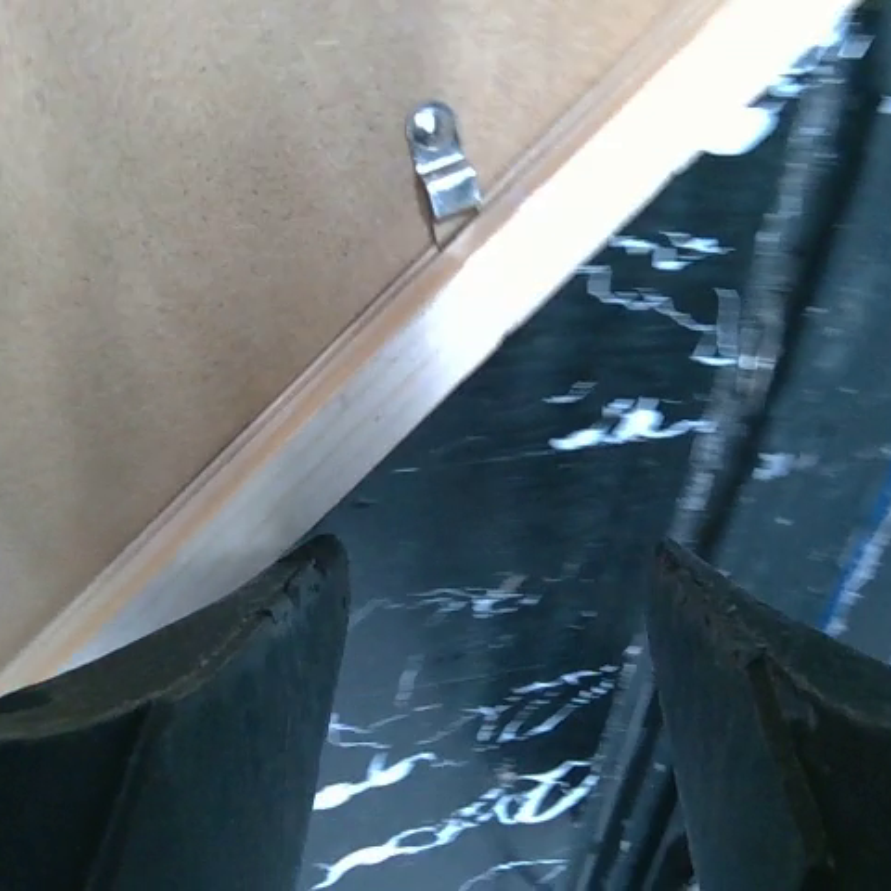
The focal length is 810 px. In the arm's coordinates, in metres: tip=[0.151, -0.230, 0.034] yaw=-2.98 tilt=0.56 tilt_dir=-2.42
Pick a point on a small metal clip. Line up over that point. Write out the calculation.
Small metal clip: at (450, 180)
Where the gripper would land: (445, 492)
Offset right in the picture: about 0.001 m
Offset up in the picture: about 0.064 m
Picture right, in the arm's axes = (cos(yaw), sin(yaw)) = (cos(-2.98), sin(-2.98)) = (-0.987, -0.161)
Picture up, in the arm's axes = (-sin(yaw), cos(yaw)) = (0.161, -0.987)
Move = offset right * picture right + offset up * picture up = 0.001 * (-0.987, -0.161) + 0.064 * (0.161, -0.987) = (0.009, -0.063) m
Goal = tip + move = (0.151, -0.230) + (0.009, -0.063) = (0.160, -0.293) m
Length of the move = sqrt(0.009^2 + (-0.063)^2) = 0.064 m
Lined up to begin with (within 0.02 m)? 0.064 >= 0.02, so no
